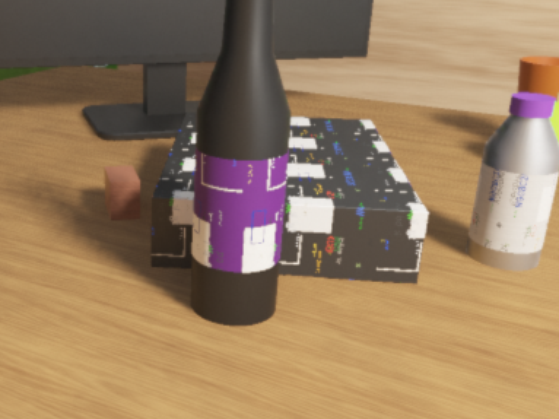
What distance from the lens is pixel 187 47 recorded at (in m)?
0.96

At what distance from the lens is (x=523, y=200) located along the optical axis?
23.02 inches

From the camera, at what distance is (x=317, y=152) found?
675 millimetres

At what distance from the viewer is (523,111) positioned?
57.6 cm

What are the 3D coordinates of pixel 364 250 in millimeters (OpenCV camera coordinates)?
(61, 30, 554)

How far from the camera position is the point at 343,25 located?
104.3 centimetres

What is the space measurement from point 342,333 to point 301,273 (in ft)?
0.28

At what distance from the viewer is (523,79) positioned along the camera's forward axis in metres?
0.92

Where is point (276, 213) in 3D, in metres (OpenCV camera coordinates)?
(-0.003, 0.003, 0.468)

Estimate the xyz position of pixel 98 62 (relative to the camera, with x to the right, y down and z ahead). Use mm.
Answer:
(-236, -193, 918)

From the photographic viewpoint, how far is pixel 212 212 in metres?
0.46

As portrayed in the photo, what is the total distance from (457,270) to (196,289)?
8.75 inches

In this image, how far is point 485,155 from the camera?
598 millimetres

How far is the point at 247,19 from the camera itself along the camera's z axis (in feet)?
1.40
